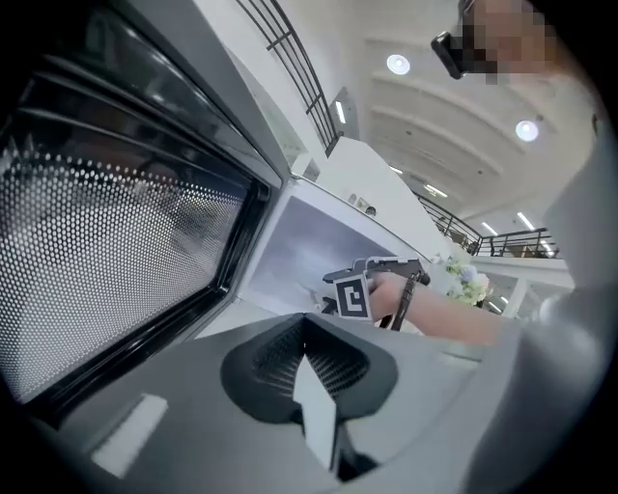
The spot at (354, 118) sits 3.34 metres from the camera.
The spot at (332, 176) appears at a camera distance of 3.20 metres.
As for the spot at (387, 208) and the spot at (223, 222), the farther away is the spot at (387, 208).
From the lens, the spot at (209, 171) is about 0.08 metres away.
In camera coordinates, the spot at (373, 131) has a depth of 3.87 metres.
